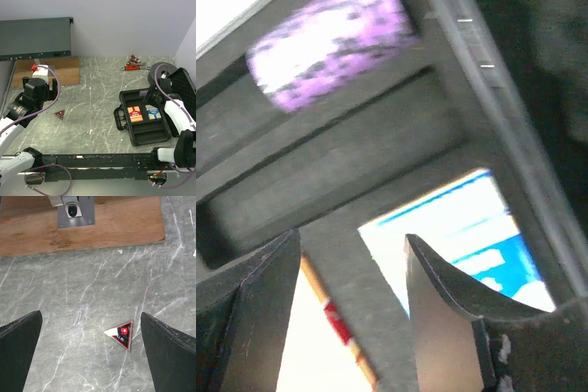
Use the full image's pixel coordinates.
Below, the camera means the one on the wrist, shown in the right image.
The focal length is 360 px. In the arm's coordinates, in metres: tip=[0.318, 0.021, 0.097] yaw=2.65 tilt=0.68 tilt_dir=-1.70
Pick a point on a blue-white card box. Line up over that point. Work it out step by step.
Blue-white card box: at (456, 229)
Going straight down, the gripper lands at: (369, 217)
Offset right in the picture: about 0.042 m
Offset up in the picture: about -0.002 m
Picture right, in the arm's axes = (cos(yaw), sin(yaw)) = (cos(2.65), sin(2.65)) = (-0.882, 0.472)
Picture up, in the arm's axes = (-sin(yaw), cos(yaw)) = (-0.472, -0.882)
Move = offset right * picture right + offset up * picture up = 0.042 * (-0.882, 0.472) + (-0.002) * (-0.472, -0.882) = (-0.036, 0.022) m
Goal = tip + move = (0.318, 0.021) + (-0.036, 0.022) = (0.282, 0.043) m
Distance to move = sqrt((-0.036)^2 + 0.022^2) = 0.042 m
Lined up before the move (within 0.02 m)? 0.042 >= 0.02, so no
